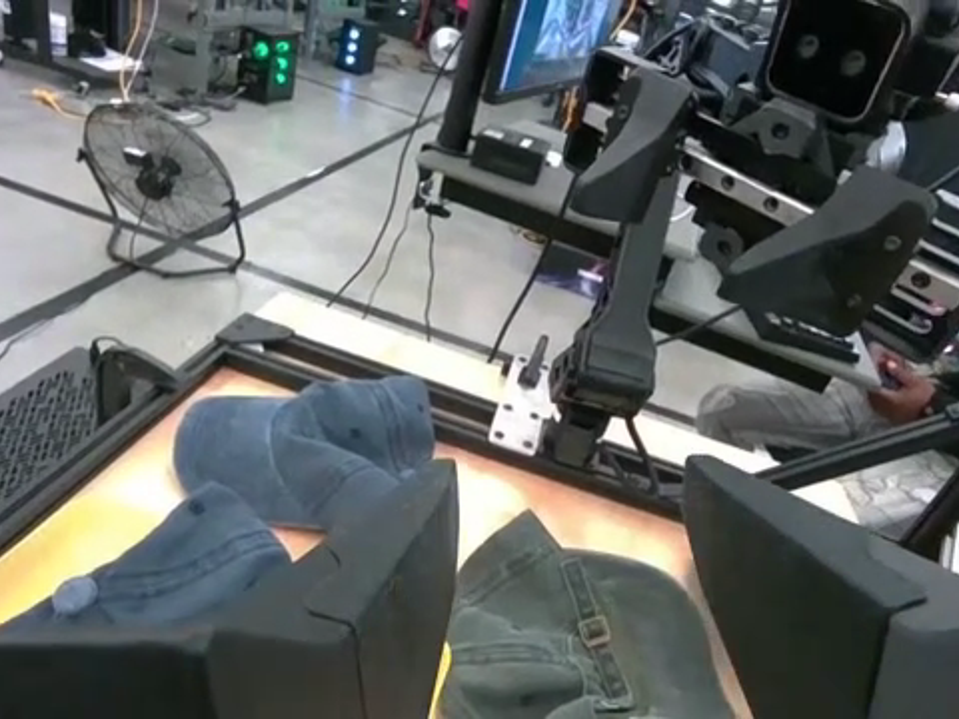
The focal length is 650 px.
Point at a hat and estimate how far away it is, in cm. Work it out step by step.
Position in the image: (310, 452)
Edge pixels: (179, 473), (435, 441)
Size in the image = sqrt((435 - 179)**2 + (473 - 441)**2) = 258 px
Actual size ~ 21.7 cm
Depth = focal length * actual size / size in the image = 650 * 21.7 / 258 = 54.7 cm
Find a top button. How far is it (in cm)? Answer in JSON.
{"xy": [74, 596], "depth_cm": 29.0}
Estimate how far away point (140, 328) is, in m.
2.18
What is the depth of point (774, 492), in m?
0.09
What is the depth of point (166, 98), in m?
4.37
